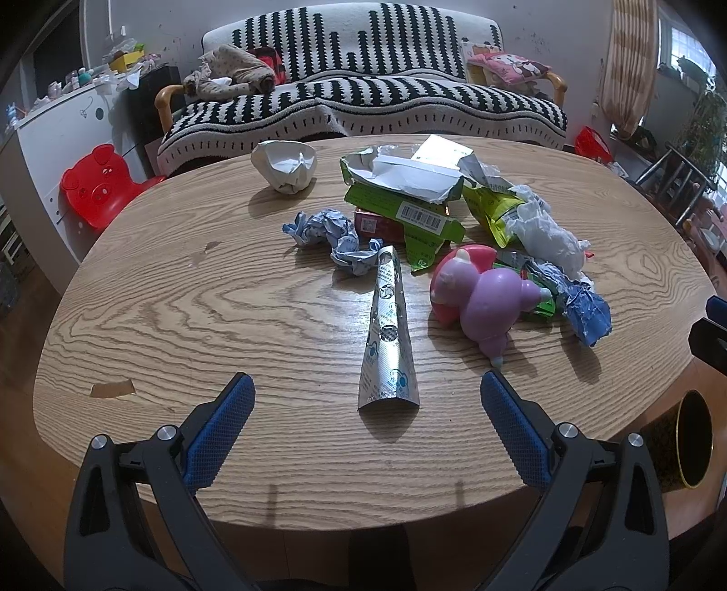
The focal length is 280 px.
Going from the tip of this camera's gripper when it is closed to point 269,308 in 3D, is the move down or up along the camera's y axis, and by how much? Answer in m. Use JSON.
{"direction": "up", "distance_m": 0.023}

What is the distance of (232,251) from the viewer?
26.3 cm

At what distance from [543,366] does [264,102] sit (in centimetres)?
100.9

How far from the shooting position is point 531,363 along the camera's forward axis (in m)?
0.174

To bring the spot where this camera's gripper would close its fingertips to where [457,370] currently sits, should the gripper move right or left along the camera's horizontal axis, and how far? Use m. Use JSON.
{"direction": "right", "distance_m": 0.062}

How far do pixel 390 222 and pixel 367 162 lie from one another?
0.069 metres

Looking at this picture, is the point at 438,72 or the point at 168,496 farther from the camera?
the point at 438,72

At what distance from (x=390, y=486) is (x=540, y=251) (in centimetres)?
21.7

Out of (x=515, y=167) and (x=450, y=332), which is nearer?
(x=450, y=332)

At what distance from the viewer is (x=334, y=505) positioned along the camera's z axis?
12.3 cm

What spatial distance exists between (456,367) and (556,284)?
0.111 metres

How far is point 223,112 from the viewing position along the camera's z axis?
0.719 m

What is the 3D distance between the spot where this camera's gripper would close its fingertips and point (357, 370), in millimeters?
51

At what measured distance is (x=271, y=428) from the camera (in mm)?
153

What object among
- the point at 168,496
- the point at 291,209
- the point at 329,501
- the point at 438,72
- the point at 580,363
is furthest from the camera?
the point at 438,72

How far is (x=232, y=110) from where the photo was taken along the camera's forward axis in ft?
2.370

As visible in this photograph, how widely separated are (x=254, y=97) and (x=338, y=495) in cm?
108.4

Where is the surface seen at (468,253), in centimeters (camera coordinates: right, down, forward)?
(6.9, -2.7, 17.6)

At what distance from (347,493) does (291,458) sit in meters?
0.039

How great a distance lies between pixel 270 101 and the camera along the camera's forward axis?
0.735 metres

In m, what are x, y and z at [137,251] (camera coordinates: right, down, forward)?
(-0.305, -0.059, 0.281)

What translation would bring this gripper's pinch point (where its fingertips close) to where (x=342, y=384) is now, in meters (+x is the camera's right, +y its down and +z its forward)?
(-0.014, 0.023, 0.043)

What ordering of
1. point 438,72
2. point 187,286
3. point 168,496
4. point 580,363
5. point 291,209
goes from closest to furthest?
point 168,496, point 580,363, point 187,286, point 291,209, point 438,72

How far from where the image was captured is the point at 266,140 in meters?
0.782

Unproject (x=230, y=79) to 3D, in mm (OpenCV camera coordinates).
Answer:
(-571, -917, 821)

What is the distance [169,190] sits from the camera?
15.41 inches

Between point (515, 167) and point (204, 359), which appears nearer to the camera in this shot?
point (204, 359)
